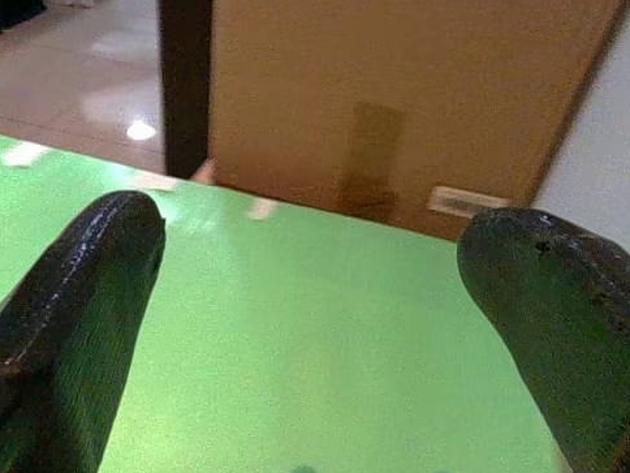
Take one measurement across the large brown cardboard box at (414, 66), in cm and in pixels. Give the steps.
Real span ~ 32.2 cm
Edges: (215, 66), (592, 66)
Apparent span = 592 - 215 = 377 px
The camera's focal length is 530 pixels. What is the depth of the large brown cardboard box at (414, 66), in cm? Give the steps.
Distance = focal length * real span / apparent span = 530 * 32.2 / 377 = 45.3 cm
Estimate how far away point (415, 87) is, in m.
0.465
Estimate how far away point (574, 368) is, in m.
0.073
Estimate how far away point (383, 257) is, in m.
0.465
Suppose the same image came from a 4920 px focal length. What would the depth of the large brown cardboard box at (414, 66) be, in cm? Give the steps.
Distance = focal length * real span / apparent span = 4920 * 32.2 / 377 = 420.2 cm
